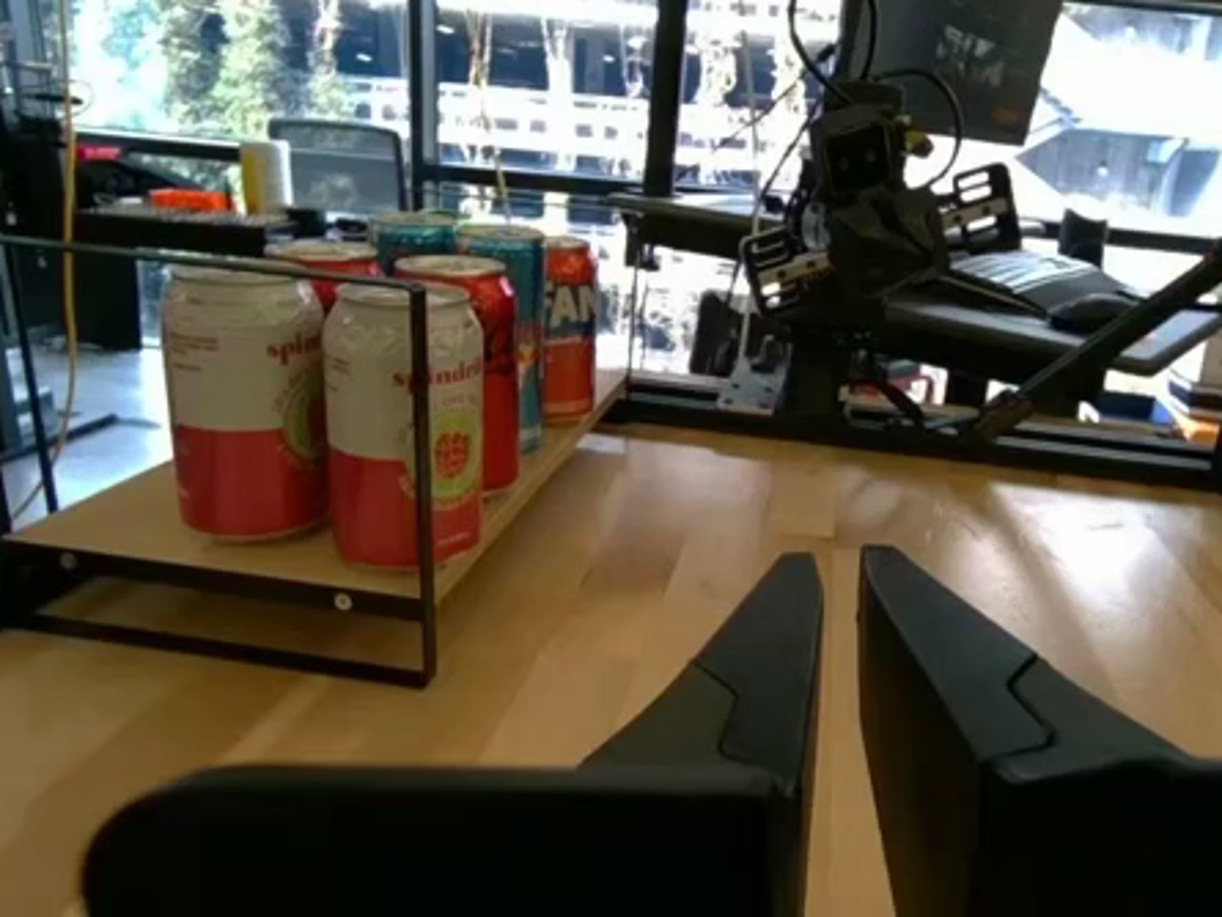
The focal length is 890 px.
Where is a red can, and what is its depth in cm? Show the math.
Position in the image: (572, 273)
Edge pixels: (569, 237), (569, 421)
Apparent size = 421 − 237 = 184 px
Real size ≈ 12.3 cm
Distance from the camera = focal length × real size / apparent size = 890 × 12.3 / 184 = 59.5 cm
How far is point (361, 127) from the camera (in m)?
2.945
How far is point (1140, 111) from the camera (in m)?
3.343
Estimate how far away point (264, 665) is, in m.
0.400
